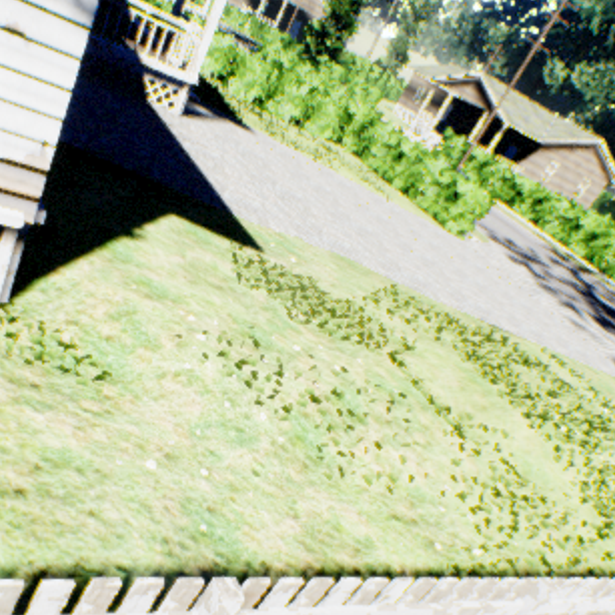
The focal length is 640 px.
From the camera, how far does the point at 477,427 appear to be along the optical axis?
849cm

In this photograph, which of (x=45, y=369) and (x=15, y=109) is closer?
(x=15, y=109)

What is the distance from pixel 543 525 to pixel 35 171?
684 cm

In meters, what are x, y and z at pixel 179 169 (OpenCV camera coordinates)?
(-2.35, -2.44, 11.75)

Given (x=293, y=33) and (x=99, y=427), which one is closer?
(x=99, y=427)

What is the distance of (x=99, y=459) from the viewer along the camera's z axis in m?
4.71

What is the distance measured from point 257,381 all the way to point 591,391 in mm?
12511

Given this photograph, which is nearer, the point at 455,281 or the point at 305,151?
the point at 455,281

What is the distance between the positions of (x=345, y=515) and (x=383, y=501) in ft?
2.36

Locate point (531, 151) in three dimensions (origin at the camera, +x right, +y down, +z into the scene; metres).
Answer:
(18.56, -12.77, 58.82)

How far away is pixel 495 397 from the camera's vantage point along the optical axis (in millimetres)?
9643

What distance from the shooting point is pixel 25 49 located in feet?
15.7

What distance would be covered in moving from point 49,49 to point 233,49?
89.3 ft

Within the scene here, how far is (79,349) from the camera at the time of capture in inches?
232

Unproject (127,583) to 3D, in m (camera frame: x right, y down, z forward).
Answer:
(-1.15, 1.77, 3.83)

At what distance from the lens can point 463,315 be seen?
15.0 m

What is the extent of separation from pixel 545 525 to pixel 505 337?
24.9 ft

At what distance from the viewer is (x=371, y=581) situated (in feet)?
10.5

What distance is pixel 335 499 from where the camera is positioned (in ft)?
19.9

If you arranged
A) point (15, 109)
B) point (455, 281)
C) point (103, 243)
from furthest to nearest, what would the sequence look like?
point (455, 281) > point (103, 243) > point (15, 109)

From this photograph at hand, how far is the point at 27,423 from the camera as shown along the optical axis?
4.61 meters

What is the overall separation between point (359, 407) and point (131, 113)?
9.03m

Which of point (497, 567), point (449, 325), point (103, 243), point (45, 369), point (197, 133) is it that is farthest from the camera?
point (197, 133)
